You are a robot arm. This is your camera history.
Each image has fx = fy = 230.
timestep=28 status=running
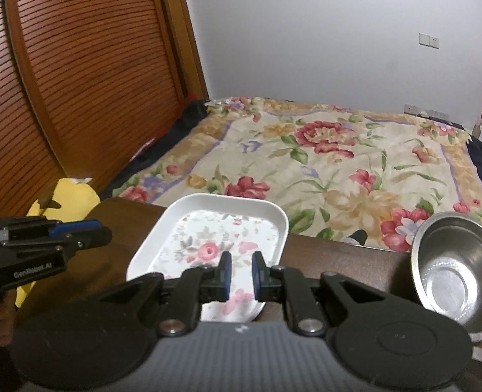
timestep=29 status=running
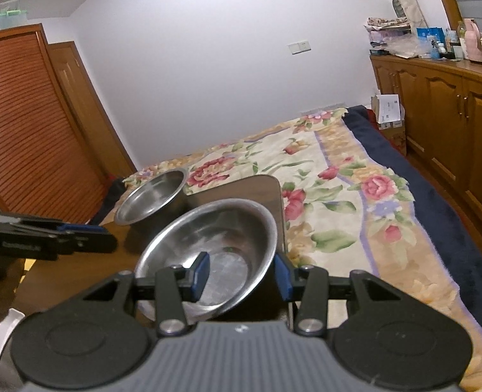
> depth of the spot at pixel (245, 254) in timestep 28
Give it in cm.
The camera sees the spot at pixel (245, 254) in timestep 28 at a depth of 23.8 cm.
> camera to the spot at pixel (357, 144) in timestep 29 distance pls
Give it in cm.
The depth at the spot at pixel (357, 144) in timestep 29 is 86.1 cm.
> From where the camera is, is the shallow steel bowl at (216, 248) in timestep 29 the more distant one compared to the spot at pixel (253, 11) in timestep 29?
No
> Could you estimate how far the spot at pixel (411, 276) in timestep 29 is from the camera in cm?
The spot at pixel (411, 276) in timestep 29 is at a depth of 36.4 cm.
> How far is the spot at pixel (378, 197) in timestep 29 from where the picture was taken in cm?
Looking through the camera, the spot at pixel (378, 197) in timestep 29 is about 58.5 cm away.
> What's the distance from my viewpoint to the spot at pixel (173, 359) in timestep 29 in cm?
The z-distance from the camera to the spot at pixel (173, 359) in timestep 29 is 4.3 cm.
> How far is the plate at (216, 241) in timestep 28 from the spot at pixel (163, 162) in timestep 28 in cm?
The distance of the plate at (216, 241) in timestep 28 from the spot at pixel (163, 162) in timestep 28 is about 68.0 cm.
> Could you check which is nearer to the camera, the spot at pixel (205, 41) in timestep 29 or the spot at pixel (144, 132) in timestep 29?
Between the spot at pixel (205, 41) in timestep 29 and the spot at pixel (144, 132) in timestep 29, the one closer to the camera is the spot at pixel (205, 41) in timestep 29.
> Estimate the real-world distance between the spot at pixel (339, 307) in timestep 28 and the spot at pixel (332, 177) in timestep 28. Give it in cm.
A straight line from the spot at pixel (339, 307) in timestep 28 to the spot at pixel (332, 177) in timestep 28 would be 71.6 cm long.
